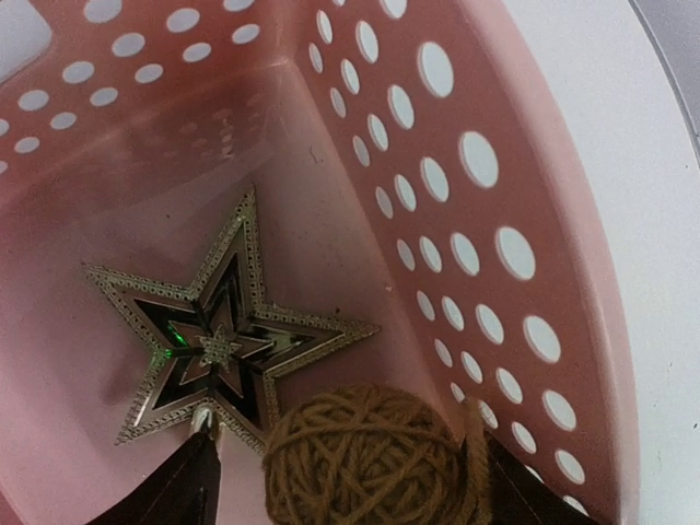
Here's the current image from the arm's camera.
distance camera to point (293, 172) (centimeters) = 11.2
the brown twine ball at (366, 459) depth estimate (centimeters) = 7.6
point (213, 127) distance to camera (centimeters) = 10.8
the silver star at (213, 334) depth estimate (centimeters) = 10.6
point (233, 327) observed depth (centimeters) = 10.7
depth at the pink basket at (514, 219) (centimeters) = 4.8
